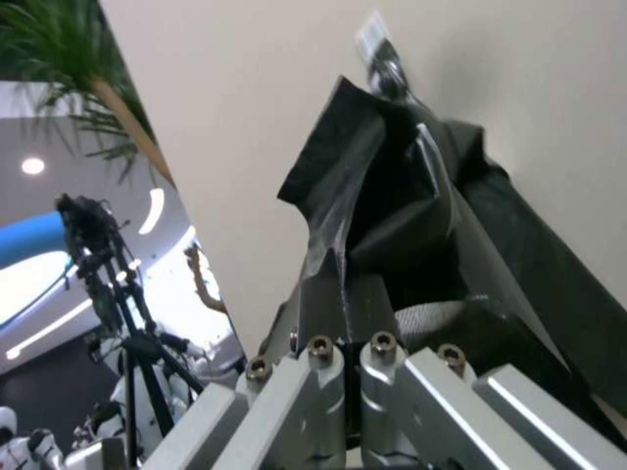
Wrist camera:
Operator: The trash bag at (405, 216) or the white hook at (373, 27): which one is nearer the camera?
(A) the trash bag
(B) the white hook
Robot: (A) the trash bag
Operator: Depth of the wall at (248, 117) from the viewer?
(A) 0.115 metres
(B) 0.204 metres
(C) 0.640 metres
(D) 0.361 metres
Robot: (C) 0.640 metres
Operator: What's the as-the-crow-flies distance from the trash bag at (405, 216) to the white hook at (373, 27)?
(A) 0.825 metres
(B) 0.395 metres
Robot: (B) 0.395 metres
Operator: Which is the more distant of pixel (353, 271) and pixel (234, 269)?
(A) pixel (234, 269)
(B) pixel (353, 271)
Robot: (A) pixel (234, 269)
